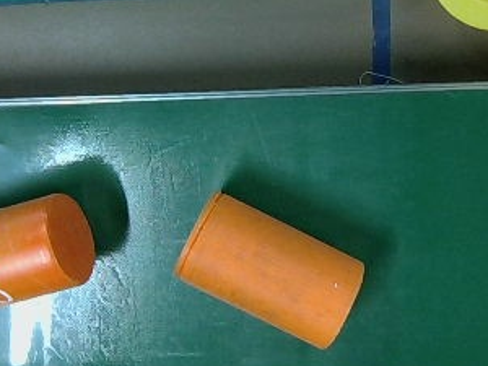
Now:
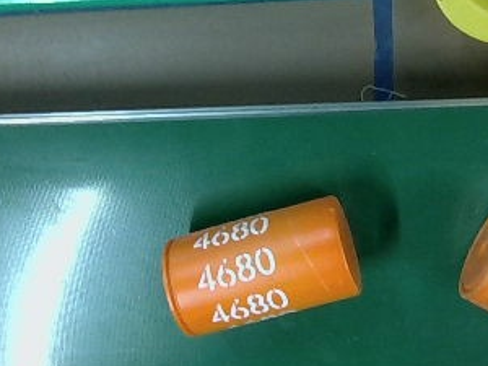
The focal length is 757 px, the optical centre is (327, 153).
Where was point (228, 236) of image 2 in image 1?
moved
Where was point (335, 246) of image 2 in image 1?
moved
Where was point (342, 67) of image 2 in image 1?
[342, 54]
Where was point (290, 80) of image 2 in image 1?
[292, 66]
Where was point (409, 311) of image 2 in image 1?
[406, 287]
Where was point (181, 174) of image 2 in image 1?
[188, 156]
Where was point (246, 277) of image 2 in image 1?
moved
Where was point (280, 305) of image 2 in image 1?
moved
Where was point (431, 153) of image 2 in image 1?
[428, 135]
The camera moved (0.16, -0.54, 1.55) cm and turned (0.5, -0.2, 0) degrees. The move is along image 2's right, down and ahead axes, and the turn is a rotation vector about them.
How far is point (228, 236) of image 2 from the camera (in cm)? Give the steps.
In image 1: it moved, so can't triangulate
Depth by eye ≈ 33.5 cm
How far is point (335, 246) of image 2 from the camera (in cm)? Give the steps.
In image 1: it moved, so can't triangulate
Depth by eye ≈ 32.2 cm
